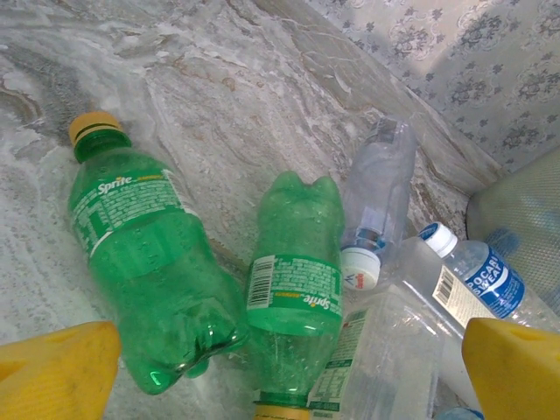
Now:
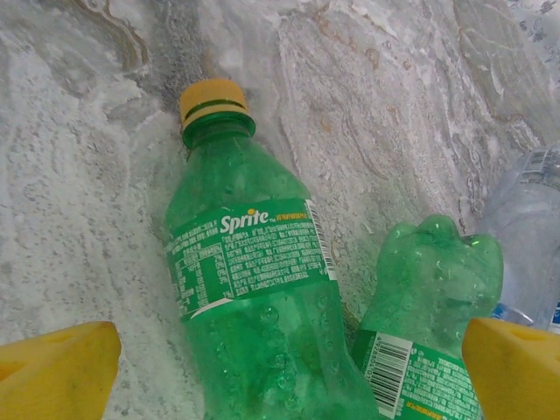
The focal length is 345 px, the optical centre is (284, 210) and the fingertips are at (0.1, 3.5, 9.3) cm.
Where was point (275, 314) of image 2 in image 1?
[143, 233]
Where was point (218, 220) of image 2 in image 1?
[96, 187]
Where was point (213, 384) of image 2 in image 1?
[111, 290]
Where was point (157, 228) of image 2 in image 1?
[69, 226]
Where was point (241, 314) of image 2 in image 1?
[120, 238]
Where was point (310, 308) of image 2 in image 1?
[170, 228]
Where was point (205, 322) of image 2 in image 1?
[99, 253]
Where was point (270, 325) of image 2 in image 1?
[141, 240]
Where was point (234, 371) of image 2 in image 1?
[123, 277]
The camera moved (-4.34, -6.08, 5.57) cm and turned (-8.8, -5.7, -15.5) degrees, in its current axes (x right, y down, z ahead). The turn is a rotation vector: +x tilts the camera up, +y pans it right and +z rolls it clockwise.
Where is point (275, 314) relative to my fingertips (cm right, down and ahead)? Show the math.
Same point in image 1: (143, 233)
Lens distortion: small
Without the rotation = (143, 233) rotated by (8.8, 5.7, 15.5) degrees = (186, 148)
Disparity in y = 148 - 314 = -166 px
Pixels from centre = 148 - 210 = -62 px
Depth = (focal length * move down - pixels from centre * move ahead) / disparity = (345 * (-6.08) - (-62) * 5.57) / (-166) = (-2097.6 - (-345.34)) / (-166) = -1752.26 / (-166) = 10.6 cm
Right of the camera = (x - centre x) * depth / focal length = (275 - 284) * 10.6 / 345 = -0.3 cm
Down from the camera = (y - centre y) * depth / focal length = (314 - 210) * 10.6 / 345 = 3.2 cm
From the fingertips = (right, down, depth) - fingertips = (-0.3, 3.2, 10.6) - (0.1, 3.5, 9.3) = (-0.4, -0.3, 1.3) cm
Between the fingers? maybe
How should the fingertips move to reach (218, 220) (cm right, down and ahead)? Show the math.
Same point in image 1: (96, 187)
Lens distortion: small
Without the rotation = (96, 187) rotated by (8.8, 5.7, 15.5) degrees = (152, 91)
Disparity in y = 91 - 220 = -129 px
Pixels from centre = 91 - 210 = -119 px
Depth = (focal length * move down - pixels from centre * move ahead) / disparity = (345 * (-6.08) - (-119) * 5.57) / (-129) = (-2097.6 - (-662.83)) / (-129) = -1434.77 / (-129) = 11.1 cm
Right of the camera = (x - centre x) * depth / focal length = (218 - 284) * 11.1 / 345 = -2.1 cm
Down from the camera = (y - centre y) * depth / focal length = (220 - 210) * 11.1 / 345 = 0.3 cm
From the fingertips = (right, down, depth) - fingertips = (-2.1, 0.3, 11.1) - (0.1, 3.5, 9.3) = (-2.2, -3.2, 1.8) cm
Between the fingers? no
